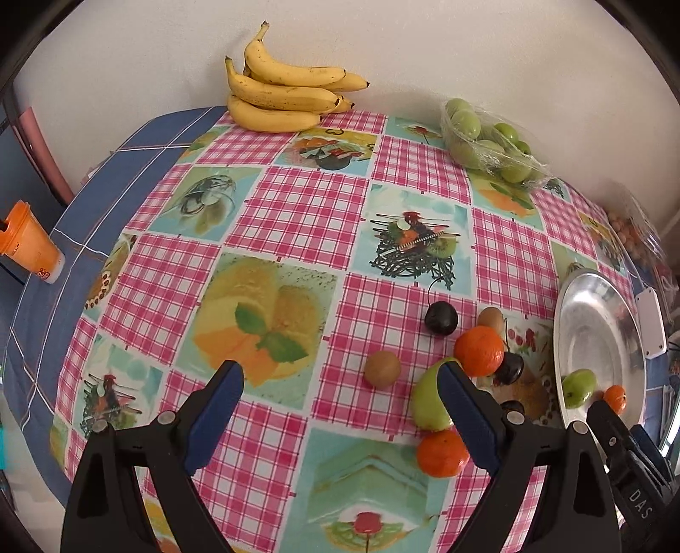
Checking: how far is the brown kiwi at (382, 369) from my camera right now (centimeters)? 17.2
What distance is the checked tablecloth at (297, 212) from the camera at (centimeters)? 25.8
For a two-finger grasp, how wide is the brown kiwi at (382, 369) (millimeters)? 26
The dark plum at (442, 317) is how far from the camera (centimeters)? 18.9
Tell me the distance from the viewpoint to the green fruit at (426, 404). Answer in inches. 6.0
